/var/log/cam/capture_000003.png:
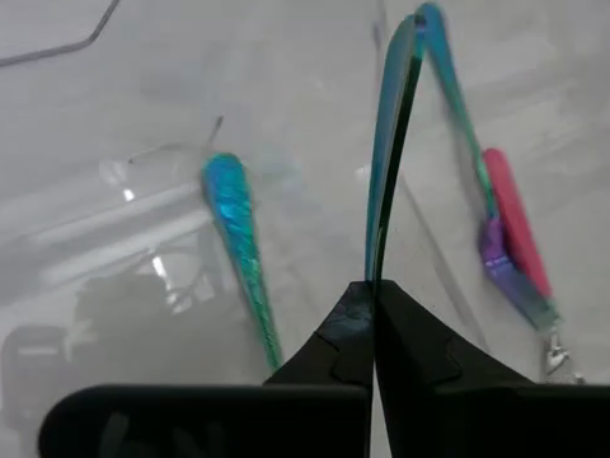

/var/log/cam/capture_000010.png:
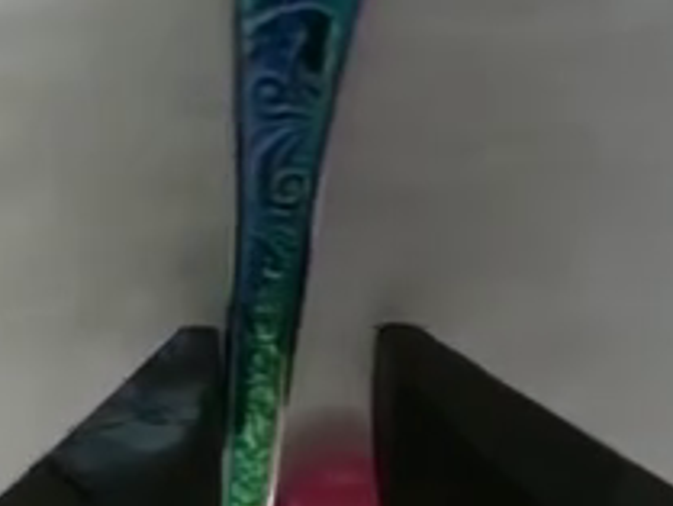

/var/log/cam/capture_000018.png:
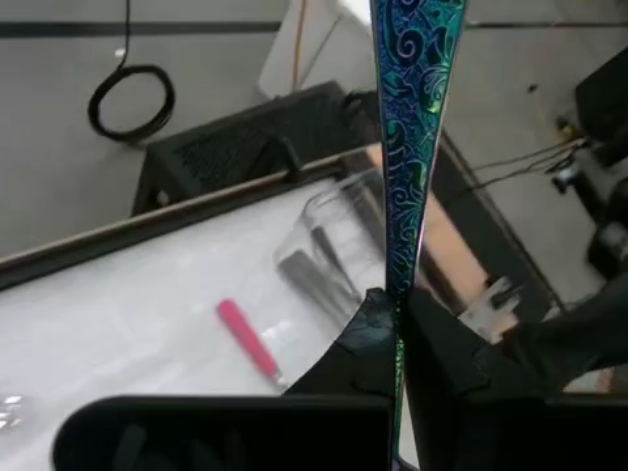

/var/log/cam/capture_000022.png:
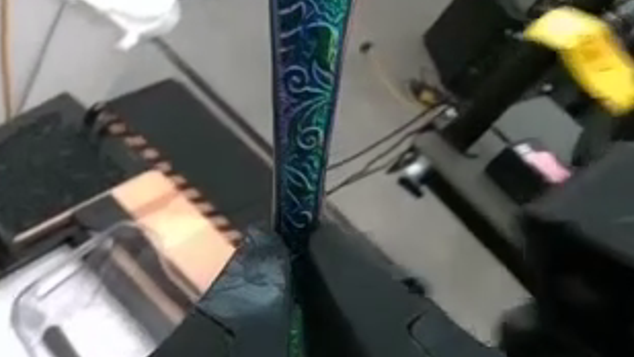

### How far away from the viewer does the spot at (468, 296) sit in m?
roughly 2.719 m

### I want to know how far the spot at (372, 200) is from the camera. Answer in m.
roughly 2.813 m

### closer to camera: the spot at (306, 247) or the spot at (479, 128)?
the spot at (306, 247)

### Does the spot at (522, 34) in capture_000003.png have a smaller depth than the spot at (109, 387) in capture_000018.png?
yes

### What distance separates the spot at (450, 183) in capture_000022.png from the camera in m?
roughly 0.957 m

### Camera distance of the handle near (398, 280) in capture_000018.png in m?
roughly 0.097 m

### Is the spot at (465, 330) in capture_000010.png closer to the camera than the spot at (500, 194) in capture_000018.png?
yes

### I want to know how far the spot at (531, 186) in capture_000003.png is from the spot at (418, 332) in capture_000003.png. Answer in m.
roughly 0.235 m

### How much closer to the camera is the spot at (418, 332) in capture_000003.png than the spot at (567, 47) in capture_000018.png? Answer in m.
4.087 m

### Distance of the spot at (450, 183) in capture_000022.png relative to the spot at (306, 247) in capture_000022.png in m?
roughly 0.878 m

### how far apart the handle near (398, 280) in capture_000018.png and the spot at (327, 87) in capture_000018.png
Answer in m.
roughly 1.180 m

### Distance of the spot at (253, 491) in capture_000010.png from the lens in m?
roughly 0.105 m

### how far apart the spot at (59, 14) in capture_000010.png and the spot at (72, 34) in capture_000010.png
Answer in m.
roughly 0.002 m

